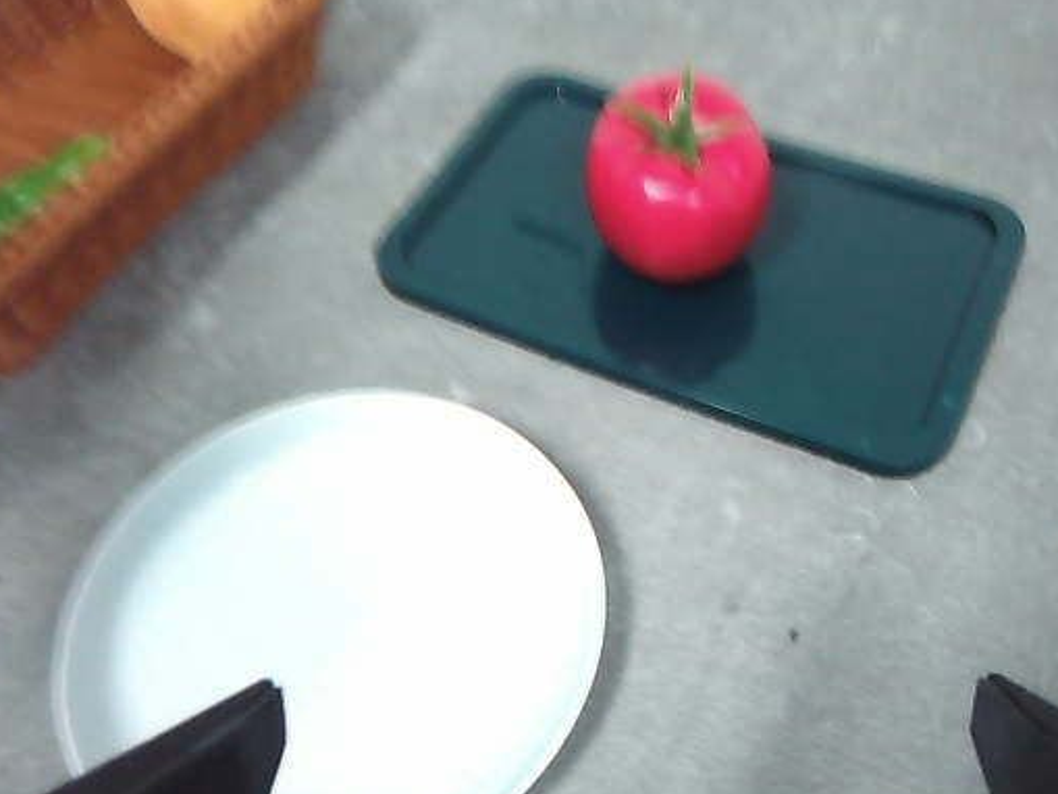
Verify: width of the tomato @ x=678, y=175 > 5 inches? No
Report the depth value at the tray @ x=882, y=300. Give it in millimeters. ~414 millimeters
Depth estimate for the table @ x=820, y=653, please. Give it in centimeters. ~33 centimeters
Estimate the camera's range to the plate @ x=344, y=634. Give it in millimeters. ~337 millimeters
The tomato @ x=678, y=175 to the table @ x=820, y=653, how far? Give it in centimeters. ~19 centimeters
